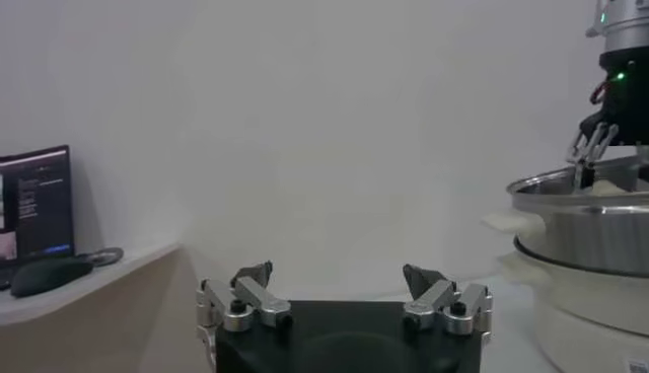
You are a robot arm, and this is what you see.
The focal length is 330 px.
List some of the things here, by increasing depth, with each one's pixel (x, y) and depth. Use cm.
- white electric steamer pot: [584, 256]; 31.7 cm
- black computer mouse: [50, 274]; 47.2 cm
- black laptop: [37, 220]; 71.6 cm

